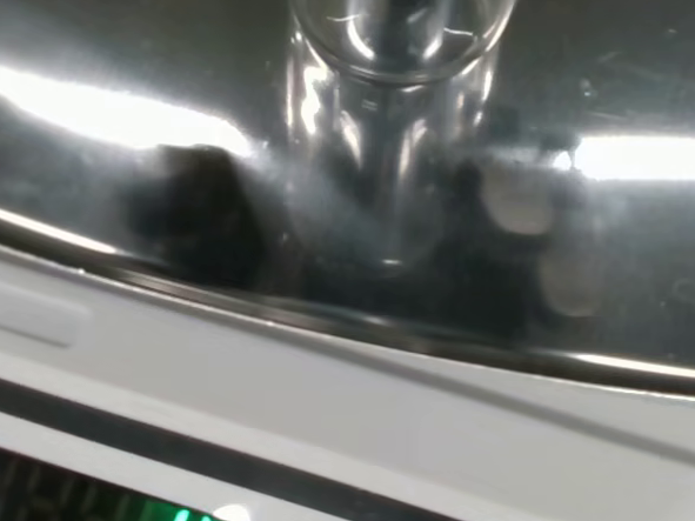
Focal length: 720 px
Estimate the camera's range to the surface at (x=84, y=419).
5.7 in.
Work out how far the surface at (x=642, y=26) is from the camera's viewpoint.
6.4 in.
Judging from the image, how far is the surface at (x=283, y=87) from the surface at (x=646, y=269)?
3.4 in.
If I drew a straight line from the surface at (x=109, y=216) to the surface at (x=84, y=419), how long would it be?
1.6 in.
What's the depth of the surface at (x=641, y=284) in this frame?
5.4 in.
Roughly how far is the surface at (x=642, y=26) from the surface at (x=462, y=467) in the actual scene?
4.2 in.
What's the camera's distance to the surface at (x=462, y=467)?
5.6 in.
